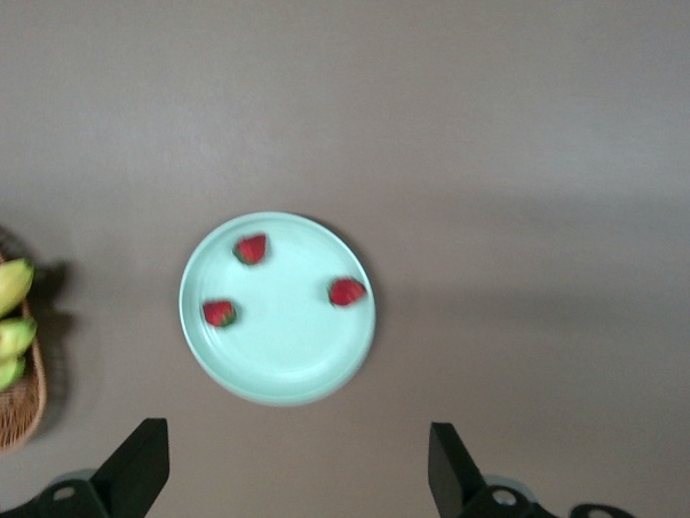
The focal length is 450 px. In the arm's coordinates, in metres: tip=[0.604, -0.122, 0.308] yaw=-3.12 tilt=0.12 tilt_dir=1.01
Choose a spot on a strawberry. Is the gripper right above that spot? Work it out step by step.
Strawberry: pixel (345, 291)
Going straight down, the gripper lands at: (336, 288)
Offset right in the image ≈ 0.008 m
Offset up in the image ≈ -0.002 m
Image right, in the arm's axes = (cos(yaw), sin(yaw)) = (cos(-3.12), sin(-3.12)) = (-1.000, -0.022)
Image up, in the arm's axes = (-sin(yaw), cos(yaw)) = (0.022, -1.000)
Move = offset right × image right + offset up × image up = 0.008 × (-1.000, -0.022) + (-0.002) × (0.022, -1.000) = (-0.008, 0.002) m
Target = tip + move = (0.604, -0.122) + (-0.008, 0.002) = (0.596, -0.120) m
Length of the move = √((-0.008)² + 0.002²) = 0.008 m
Lined up (within 0.02 m)? 0.008 < 0.02, so yes
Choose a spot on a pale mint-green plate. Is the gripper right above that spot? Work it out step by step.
Pale mint-green plate: pixel (292, 348)
Going straight down, the gripper lands at: (336, 288)
Offset right in the image ≈ -0.051 m
Offset up in the image ≈ -0.071 m
Image right, in the arm's axes = (cos(yaw), sin(yaw)) = (cos(-3.12), sin(-3.12)) = (-1.000, -0.022)
Image up, in the arm's axes = (-sin(yaw), cos(yaw)) = (0.022, -1.000)
Move = offset right × image right + offset up × image up = -0.051 × (-1.000, -0.022) + (-0.071) × (0.022, -1.000) = (0.049, 0.072) m
Target = tip + move = (0.604, -0.122) + (0.049, 0.072) = (0.653, -0.050) m
Length of the move = √(0.049² + 0.072²) = 0.087 m
Lined up (within 0.02 m)? 0.087 ≥ 0.02, so no
